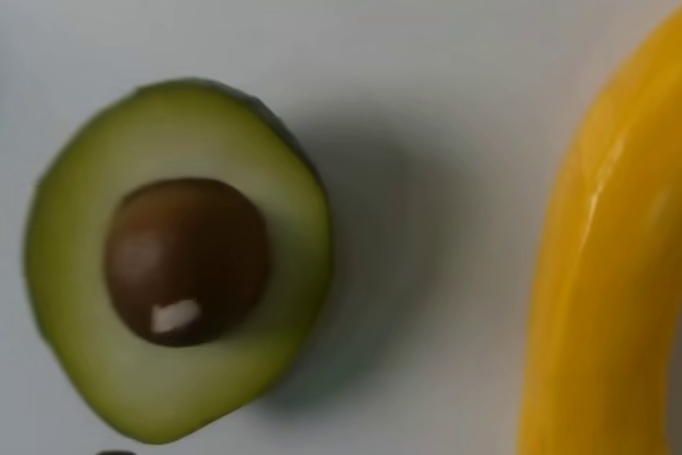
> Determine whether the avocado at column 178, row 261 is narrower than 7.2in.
Yes.
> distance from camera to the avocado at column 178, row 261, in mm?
187mm.
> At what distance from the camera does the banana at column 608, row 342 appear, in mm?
206mm.
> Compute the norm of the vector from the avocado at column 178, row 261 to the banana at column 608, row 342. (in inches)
3.9in.
